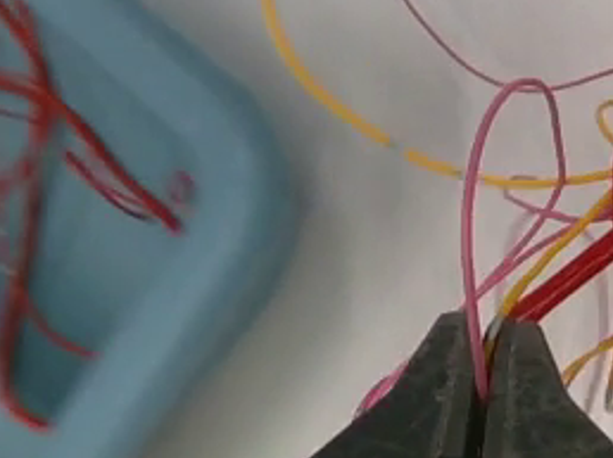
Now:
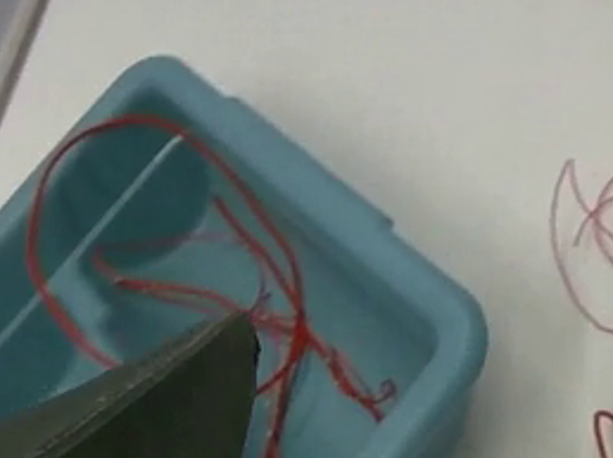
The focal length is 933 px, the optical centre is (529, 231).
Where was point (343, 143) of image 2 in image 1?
out of view
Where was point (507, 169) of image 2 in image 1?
out of view
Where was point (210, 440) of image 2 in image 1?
on the gripper
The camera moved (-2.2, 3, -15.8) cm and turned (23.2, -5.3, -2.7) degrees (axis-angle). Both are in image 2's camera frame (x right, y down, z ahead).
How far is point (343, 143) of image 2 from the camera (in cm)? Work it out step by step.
Same point in image 1: out of view, so can't triangulate
Depth by eye ≈ 55.8 cm
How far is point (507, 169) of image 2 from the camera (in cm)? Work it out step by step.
Same point in image 1: out of view, so can't triangulate
Depth by eye ≈ 50.5 cm
